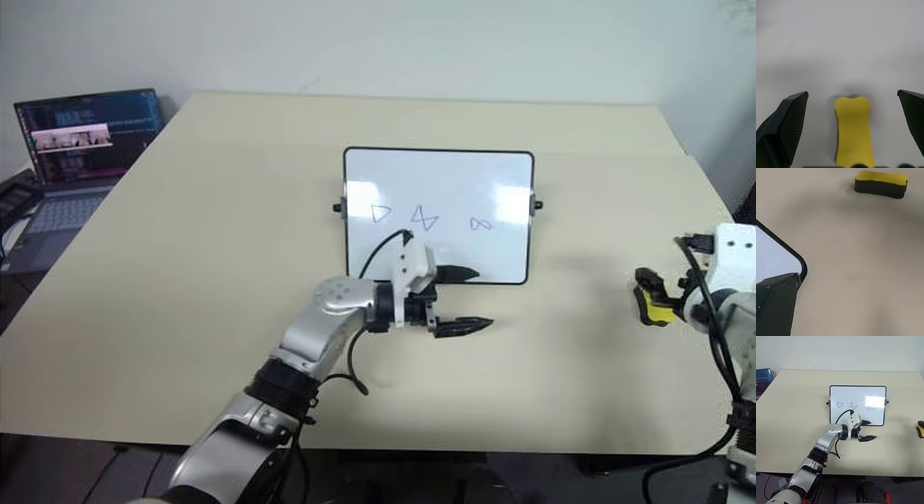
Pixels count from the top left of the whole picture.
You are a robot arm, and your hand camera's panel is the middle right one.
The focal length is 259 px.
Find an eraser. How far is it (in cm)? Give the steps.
Pixel: (881, 182)
Edge pixels: (855, 181), (905, 187)
Size in pixels = √((905 - 855)² + (187 - 181)²) = 50 px
Real size ≈ 7.2 cm
Depth = focal length × real size / size in pixels = 259 × 7.2 / 50 = 37.3 cm
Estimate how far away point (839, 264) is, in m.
0.26
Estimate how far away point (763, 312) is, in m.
0.07
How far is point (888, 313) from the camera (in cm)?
20.8
